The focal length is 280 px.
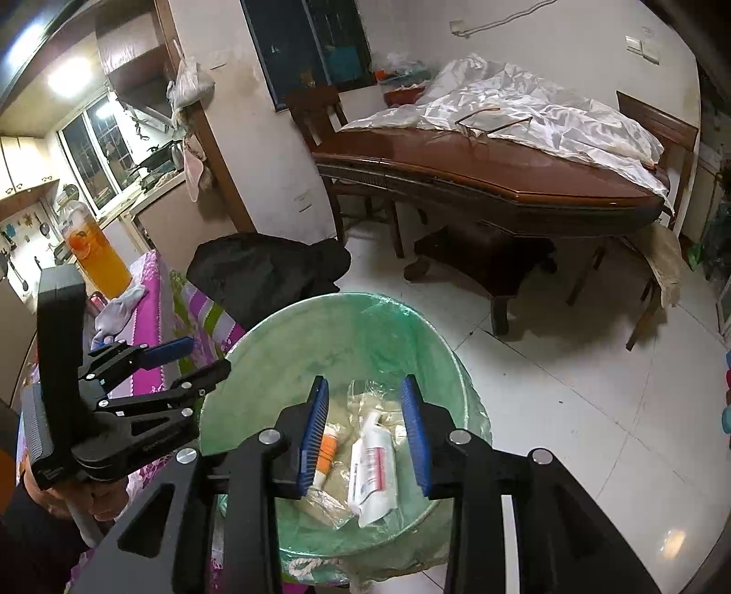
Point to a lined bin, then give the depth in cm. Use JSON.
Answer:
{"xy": [274, 338], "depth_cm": 30.9}

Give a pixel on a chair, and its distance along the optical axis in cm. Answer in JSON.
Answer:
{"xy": [320, 119], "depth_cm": 128.3}

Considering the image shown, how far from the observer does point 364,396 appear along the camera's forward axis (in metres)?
0.339

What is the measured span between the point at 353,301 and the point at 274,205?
4.613ft

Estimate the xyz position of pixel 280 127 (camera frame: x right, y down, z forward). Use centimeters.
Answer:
(-45.2, -100.1, 123.1)

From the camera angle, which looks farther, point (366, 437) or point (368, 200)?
point (368, 200)

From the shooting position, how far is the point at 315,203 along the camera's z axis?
5.296ft

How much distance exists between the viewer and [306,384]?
350 millimetres

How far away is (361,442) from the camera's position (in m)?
0.300

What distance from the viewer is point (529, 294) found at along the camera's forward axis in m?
1.142

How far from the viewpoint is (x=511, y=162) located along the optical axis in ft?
1.398

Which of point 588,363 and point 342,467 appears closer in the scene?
point 342,467

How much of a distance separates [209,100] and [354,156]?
1031 mm

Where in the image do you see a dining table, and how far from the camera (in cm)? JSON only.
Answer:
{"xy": [480, 169], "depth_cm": 41.5}

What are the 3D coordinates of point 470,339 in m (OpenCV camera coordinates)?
(0.428, 0.110, 1.078)

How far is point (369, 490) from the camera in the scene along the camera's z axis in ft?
0.824

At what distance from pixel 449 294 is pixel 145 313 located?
1.171 m

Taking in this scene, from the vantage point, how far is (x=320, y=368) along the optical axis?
0.354 meters

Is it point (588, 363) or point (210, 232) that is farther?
point (210, 232)

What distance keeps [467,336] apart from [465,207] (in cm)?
74.6
